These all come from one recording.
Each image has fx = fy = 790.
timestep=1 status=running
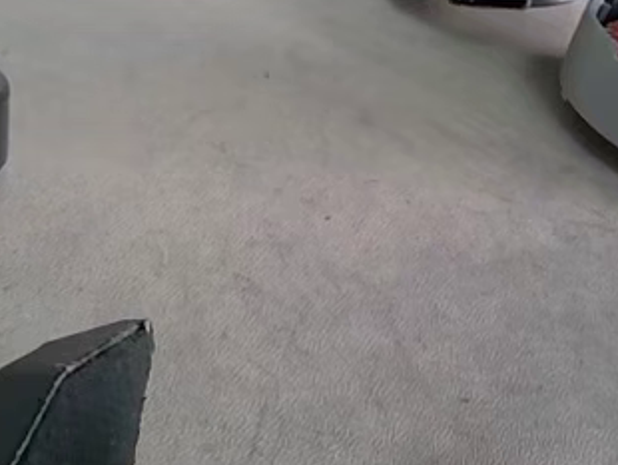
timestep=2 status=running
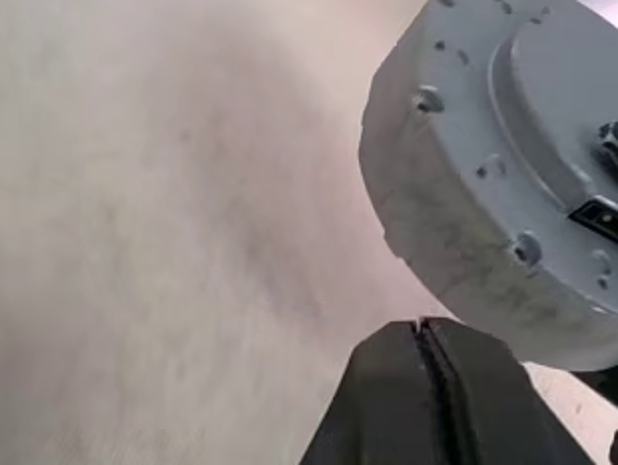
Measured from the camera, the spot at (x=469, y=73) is 144 mm away.
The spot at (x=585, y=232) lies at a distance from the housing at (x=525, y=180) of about 14 mm.
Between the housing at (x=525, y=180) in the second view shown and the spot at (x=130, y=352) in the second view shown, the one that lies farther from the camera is the spot at (x=130, y=352) in the second view shown.
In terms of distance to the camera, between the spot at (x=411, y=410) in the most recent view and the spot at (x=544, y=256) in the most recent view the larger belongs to the spot at (x=544, y=256) in the most recent view.
